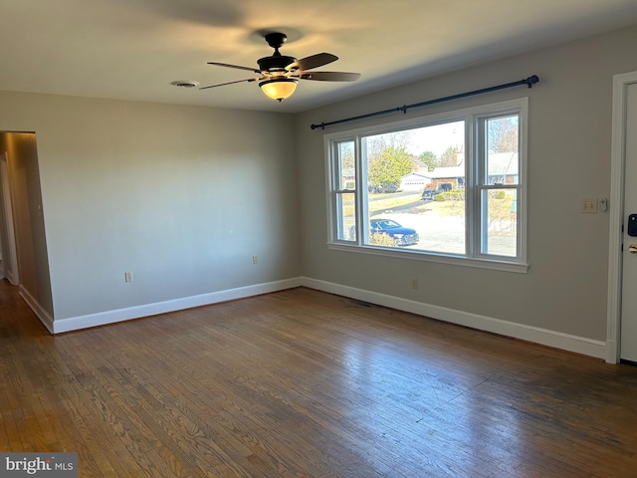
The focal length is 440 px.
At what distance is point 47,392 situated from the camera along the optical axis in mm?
3273

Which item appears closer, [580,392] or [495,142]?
[580,392]

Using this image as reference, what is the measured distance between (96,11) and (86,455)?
2.52m

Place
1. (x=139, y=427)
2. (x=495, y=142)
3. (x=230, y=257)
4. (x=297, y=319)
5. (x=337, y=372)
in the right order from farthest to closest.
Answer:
(x=230, y=257) → (x=297, y=319) → (x=495, y=142) → (x=337, y=372) → (x=139, y=427)

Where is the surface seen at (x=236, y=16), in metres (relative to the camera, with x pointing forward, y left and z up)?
(2.70, 0.50, 1.36)

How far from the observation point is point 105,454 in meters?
2.46

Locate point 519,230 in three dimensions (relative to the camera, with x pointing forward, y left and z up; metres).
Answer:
(3.96, -1.80, 0.08)

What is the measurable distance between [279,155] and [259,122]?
53 centimetres

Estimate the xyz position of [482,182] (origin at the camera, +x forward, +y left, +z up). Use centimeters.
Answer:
(424, -157, 54)

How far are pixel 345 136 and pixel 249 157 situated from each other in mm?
1366

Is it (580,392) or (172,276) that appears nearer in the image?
(580,392)

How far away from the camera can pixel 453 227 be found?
4566 millimetres

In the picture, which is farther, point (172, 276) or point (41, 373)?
point (172, 276)

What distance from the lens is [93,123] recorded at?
4.82 meters

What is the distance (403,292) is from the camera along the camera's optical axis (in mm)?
5090

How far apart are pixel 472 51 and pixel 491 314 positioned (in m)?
2.38

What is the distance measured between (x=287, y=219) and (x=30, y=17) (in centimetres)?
419

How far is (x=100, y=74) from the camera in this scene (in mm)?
3881

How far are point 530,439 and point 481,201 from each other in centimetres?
236

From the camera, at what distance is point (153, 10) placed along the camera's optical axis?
2.57 meters

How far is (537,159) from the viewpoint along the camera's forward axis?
375 centimetres

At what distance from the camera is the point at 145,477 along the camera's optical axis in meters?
2.25

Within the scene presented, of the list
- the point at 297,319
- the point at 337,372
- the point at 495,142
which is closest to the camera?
the point at 337,372
